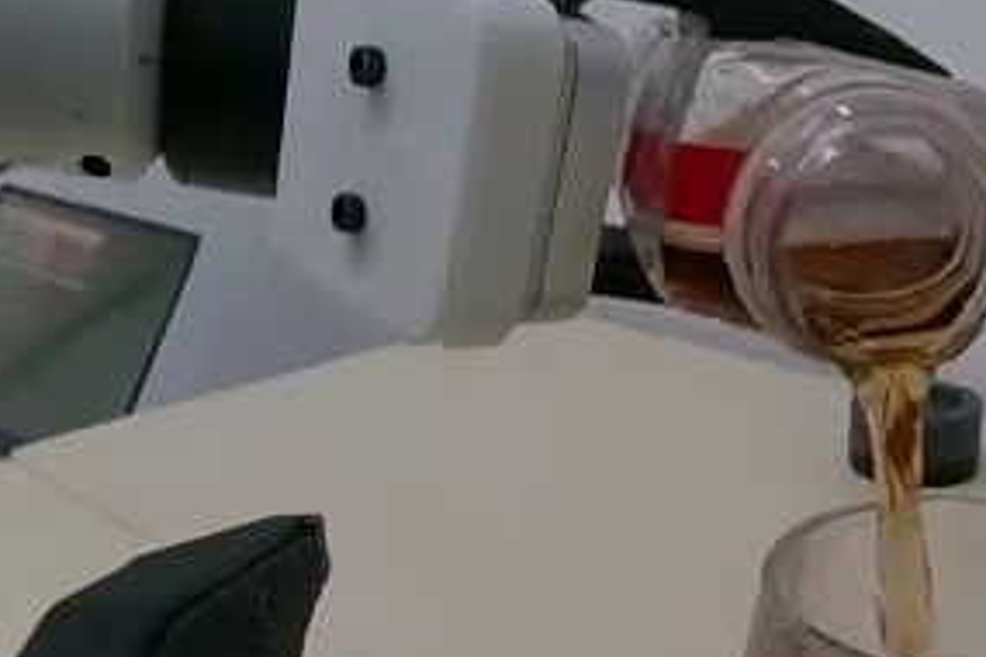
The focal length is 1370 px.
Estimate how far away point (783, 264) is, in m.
0.171
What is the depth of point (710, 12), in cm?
21.0
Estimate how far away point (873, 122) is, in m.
0.166
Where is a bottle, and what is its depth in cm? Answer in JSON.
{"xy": [821, 202], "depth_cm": 16.7}
